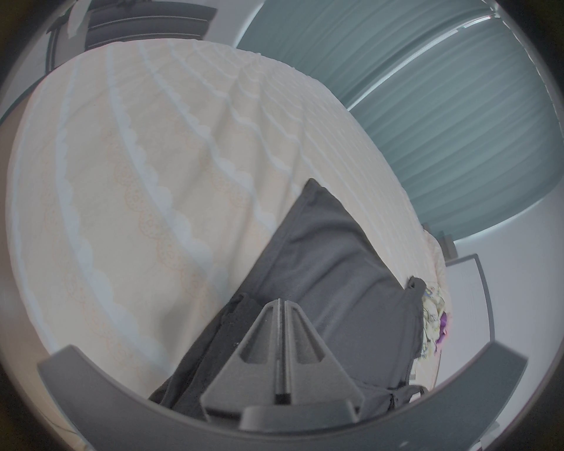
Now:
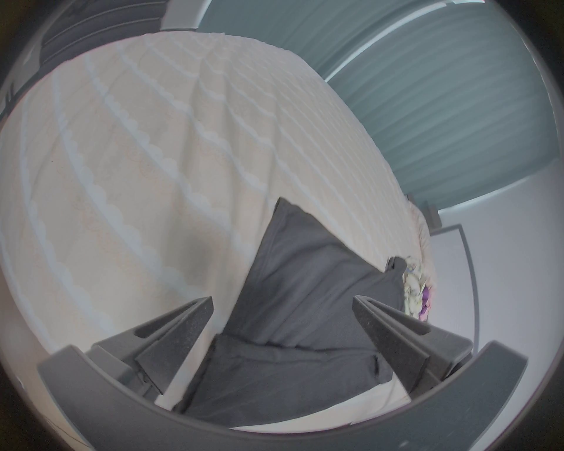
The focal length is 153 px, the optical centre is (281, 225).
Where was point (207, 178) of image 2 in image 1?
[236, 148]
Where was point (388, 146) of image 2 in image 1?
[404, 175]
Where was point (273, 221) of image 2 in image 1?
[296, 202]
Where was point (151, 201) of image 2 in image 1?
[179, 151]
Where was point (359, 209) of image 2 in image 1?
[378, 220]
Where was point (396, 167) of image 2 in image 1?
[412, 196]
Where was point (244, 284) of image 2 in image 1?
[257, 255]
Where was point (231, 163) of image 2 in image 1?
[260, 143]
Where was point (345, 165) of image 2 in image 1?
[364, 178]
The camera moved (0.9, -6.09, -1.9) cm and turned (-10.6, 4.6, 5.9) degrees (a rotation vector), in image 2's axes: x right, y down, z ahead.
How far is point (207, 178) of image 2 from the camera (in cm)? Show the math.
Same point in image 1: (236, 148)
Lens distortion: too large to triangulate
Depth by eye ≈ 16.6 cm
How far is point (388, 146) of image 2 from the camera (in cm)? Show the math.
Same point in image 1: (404, 175)
Lens distortion: too large to triangulate
Depth by eye ≈ 114.1 cm
